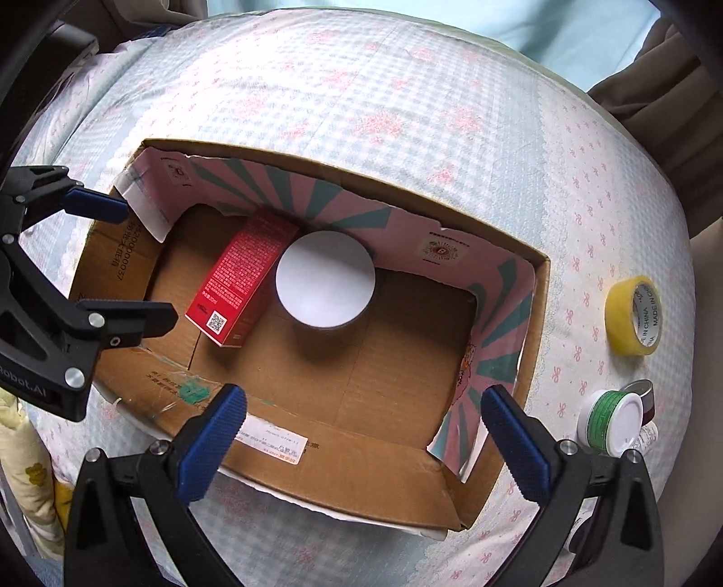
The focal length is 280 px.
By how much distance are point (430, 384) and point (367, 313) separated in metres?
0.077

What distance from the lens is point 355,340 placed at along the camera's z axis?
0.215m

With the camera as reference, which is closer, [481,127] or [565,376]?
[565,376]

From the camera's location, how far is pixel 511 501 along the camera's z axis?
19.3 cm

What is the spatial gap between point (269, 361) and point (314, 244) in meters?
0.099

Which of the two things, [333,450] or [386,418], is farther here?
[386,418]

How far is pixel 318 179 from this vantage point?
144 millimetres

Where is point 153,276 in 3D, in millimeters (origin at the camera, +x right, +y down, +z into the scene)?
(-207, -31, 216)

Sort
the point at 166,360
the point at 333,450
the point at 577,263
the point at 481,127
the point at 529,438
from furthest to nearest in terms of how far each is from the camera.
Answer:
1. the point at 481,127
2. the point at 577,263
3. the point at 166,360
4. the point at 333,450
5. the point at 529,438

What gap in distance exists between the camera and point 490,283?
18.5cm

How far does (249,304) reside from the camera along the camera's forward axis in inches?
7.32

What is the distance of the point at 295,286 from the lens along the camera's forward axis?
18.4cm

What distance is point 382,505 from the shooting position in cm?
11.8

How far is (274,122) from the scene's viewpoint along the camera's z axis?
9.80 inches

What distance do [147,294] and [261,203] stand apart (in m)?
0.152

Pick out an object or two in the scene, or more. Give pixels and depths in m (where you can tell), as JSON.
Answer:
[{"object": "open cardboard box", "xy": [362, 456], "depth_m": 0.163}, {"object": "red carton", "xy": [240, 276], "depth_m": 0.184}, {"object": "yellow-patterned cloth", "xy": [27, 461]}, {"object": "small grey-lidded container", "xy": [642, 391]}, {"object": "green-banded white jar", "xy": [610, 422]}, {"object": "yellow tape roll", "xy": [633, 316]}]

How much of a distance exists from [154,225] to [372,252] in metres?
0.196

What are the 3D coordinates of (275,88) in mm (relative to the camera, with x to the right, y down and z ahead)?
(-112, -280, 260)
